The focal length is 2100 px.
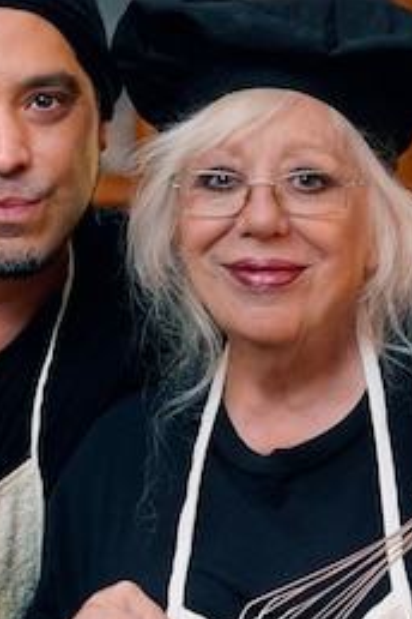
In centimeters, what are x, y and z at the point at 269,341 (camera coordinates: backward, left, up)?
(-161, -5, -2)

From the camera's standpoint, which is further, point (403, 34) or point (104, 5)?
point (104, 5)

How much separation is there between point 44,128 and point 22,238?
0.09 metres

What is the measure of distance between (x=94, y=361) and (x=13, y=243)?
0.48ft

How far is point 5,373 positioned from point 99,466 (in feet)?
0.42

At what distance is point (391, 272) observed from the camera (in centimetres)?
167

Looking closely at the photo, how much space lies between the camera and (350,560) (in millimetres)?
1489

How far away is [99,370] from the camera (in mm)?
1800

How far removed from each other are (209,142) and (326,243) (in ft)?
0.40

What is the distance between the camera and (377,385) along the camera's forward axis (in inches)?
64.3

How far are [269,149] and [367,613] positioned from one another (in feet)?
1.19

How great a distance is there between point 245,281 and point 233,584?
0.76 feet

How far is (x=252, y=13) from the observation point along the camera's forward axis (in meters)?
1.60

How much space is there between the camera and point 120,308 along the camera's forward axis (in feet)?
6.04

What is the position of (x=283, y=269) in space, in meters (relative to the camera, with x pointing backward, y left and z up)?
(-1.61, -0.06, 0.03)

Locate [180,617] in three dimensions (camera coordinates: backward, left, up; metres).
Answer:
(-1.55, 0.02, -0.23)

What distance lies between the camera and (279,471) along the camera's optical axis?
1.61 m

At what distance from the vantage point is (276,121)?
1.62m

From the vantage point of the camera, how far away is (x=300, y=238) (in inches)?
63.3

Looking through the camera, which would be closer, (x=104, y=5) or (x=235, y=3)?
(x=235, y=3)

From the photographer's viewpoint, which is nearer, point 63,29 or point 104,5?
point 63,29
